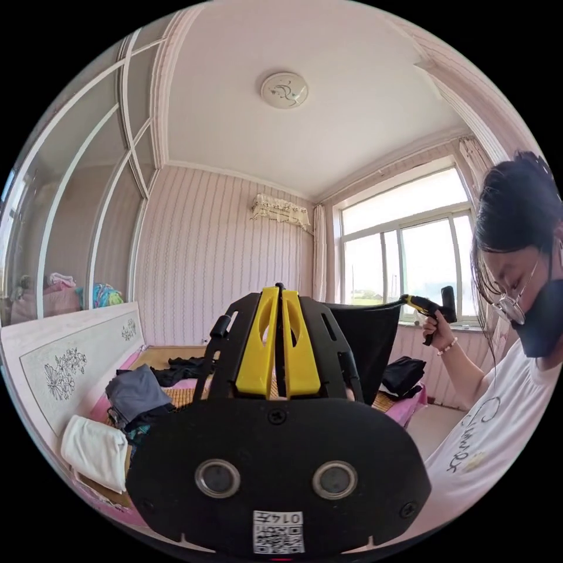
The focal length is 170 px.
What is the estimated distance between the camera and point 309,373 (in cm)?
6.6

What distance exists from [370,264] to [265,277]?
1778mm

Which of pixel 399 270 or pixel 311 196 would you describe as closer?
pixel 399 270

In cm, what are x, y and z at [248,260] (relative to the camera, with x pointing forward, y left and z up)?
(250.2, 55.2, 41.8)

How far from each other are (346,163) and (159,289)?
10.643 feet

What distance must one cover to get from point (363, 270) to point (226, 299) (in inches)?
90.26

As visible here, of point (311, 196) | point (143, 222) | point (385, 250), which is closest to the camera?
point (143, 222)

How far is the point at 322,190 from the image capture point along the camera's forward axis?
283.4cm

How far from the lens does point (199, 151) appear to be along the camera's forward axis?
1.674 meters

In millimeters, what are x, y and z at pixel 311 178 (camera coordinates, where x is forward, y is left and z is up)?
(2481, -461, 1880)

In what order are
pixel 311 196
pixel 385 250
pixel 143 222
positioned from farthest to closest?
pixel 311 196, pixel 385 250, pixel 143 222

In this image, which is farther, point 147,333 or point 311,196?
point 311,196

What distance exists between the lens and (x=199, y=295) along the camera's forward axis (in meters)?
2.130

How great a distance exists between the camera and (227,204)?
231.4 cm

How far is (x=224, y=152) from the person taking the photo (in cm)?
180.0

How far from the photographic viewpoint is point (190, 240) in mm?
2059

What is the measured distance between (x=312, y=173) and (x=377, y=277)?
2012mm

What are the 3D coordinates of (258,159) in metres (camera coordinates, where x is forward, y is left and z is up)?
(2.008, 0.391, 1.904)

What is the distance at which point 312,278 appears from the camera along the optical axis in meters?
3.079

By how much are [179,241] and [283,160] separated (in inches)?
75.36

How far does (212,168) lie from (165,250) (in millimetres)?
1502

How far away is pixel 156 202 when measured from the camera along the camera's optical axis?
5.776ft

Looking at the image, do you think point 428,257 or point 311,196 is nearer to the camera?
point 428,257
